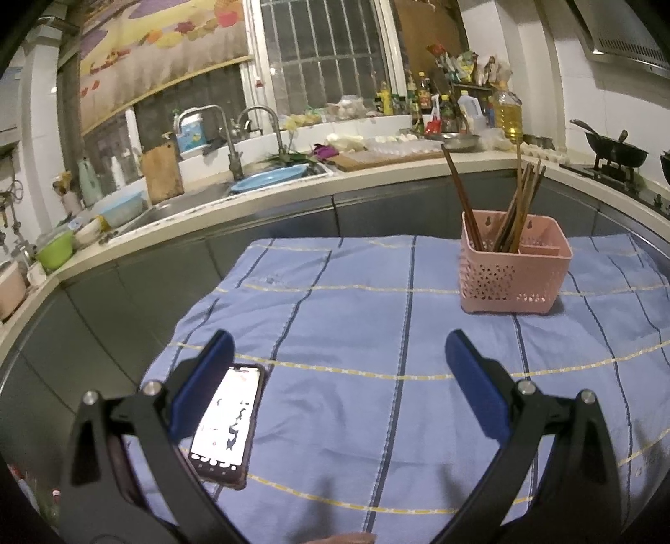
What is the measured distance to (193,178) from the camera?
1010mm

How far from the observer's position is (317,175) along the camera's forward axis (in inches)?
27.68

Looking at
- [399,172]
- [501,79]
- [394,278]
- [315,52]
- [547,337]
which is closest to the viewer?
[547,337]

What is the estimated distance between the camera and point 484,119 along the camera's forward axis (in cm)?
91.9

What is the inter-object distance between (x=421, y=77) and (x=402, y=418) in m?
1.455

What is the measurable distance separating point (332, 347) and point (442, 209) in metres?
0.640

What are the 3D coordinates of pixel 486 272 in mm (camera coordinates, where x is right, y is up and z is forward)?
(188, -10, 293)

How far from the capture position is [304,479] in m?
0.185

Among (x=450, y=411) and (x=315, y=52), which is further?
(x=315, y=52)

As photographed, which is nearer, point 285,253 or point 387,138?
point 285,253

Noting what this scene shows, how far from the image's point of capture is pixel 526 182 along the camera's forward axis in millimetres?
297

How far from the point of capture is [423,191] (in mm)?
736

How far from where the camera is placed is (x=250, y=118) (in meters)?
1.041

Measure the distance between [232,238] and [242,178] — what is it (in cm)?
37.9

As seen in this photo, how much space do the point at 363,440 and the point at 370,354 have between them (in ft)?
0.373

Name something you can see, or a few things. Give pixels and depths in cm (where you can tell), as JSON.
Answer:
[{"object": "lit black-framed smartphone", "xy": [228, 423], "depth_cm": 23.7}, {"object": "blue plastic basin", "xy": [269, 178]}, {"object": "wooden chopping board", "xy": [161, 172], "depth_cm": 93.9}]

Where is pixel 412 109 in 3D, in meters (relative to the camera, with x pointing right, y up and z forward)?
(0.364, 0.779, 1.090)

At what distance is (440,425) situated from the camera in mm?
214
